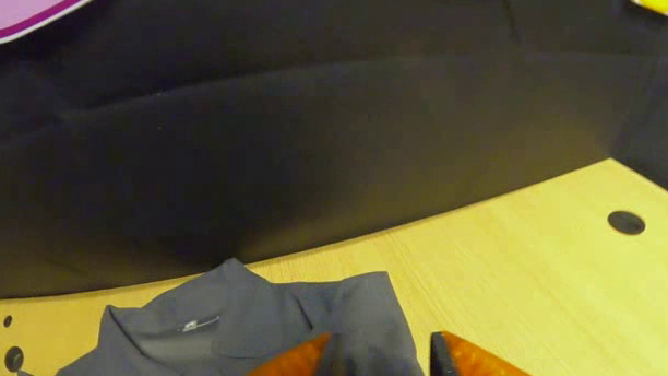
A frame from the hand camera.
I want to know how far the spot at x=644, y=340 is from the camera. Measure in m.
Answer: Somewhere near 0.194 meters.
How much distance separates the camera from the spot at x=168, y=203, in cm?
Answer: 27.0 centimeters from the camera.
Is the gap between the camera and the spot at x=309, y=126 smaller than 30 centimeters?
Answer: Yes
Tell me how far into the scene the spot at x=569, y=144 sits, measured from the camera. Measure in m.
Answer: I'd say 0.367 meters.
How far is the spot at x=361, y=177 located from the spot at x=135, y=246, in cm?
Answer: I get 23.4 centimeters.
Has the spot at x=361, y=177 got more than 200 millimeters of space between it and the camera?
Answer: Yes
